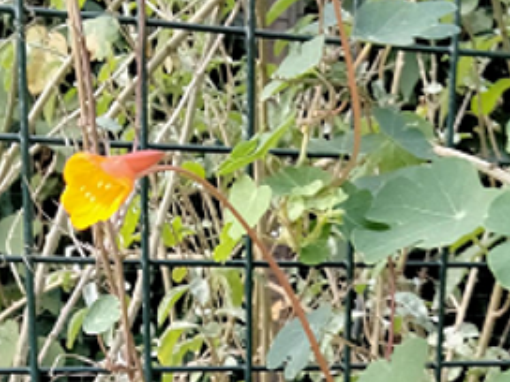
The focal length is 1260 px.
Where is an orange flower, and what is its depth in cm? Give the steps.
Position in the image: (102, 184)
Endpoints: (64, 206), (158, 150)
Size in pixels = sqrt((158 - 64)^2 + (206 - 150)^2) = 109 px
Physical size: about 3.8 cm
Distance from the camera = focal length * physical size / size in pixels = 1260 * 3.8 / 109 = 43.9 cm
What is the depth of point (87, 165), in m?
0.444
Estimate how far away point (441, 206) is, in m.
0.501
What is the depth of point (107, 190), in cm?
44.5
